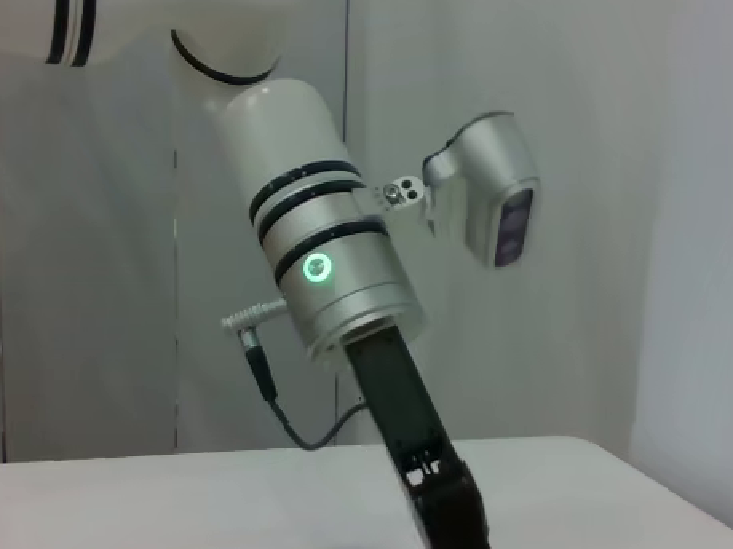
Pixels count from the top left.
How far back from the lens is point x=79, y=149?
The camera is separated from point x=79, y=149 by 1.92 metres.

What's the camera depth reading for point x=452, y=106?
The scene depth at point x=452, y=106 is 1.56 metres.

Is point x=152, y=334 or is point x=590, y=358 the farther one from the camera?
Of point x=152, y=334 and point x=590, y=358, the one farther from the camera is point x=152, y=334.

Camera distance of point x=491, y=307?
Point x=491, y=307 appears at a camera distance of 1.45 metres.

